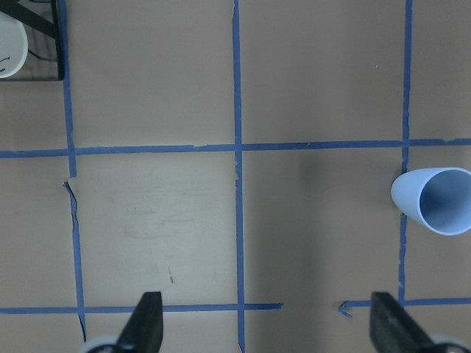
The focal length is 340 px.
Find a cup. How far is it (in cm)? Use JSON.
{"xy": [432, 195], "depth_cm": 48.6}
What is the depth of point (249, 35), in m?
0.48
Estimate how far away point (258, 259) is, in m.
0.51
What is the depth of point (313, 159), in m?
0.49
